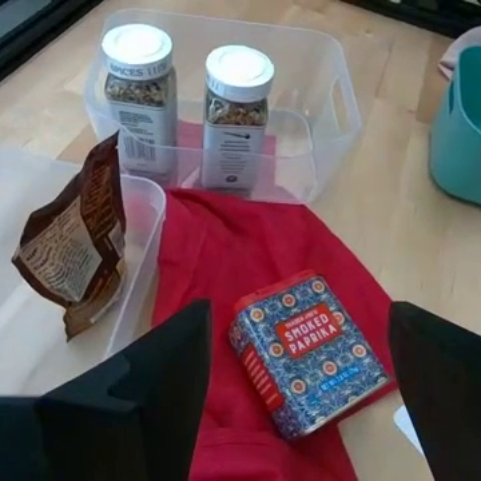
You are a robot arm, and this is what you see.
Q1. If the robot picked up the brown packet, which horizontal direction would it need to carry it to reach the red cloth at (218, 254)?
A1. right

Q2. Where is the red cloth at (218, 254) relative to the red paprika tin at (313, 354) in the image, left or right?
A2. left

